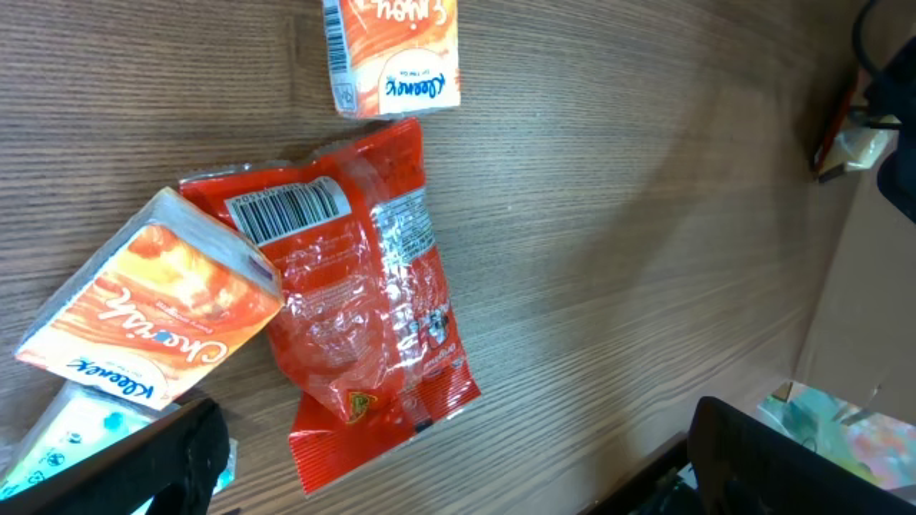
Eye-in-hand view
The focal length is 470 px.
To approach the red pouch at column 332, row 215 from its side facing toward the gripper, should you come in from the right or left, in the camera's view?
=> right
In the picture, is moving to the orange carton at column 169, row 298 from the centre a move towards or away from the right edge?
=> away from
If the robot turned its wrist camera as little as possible so that the orange carton at column 169, row 298 just slipped out of view, would it turn left or right?
=> right
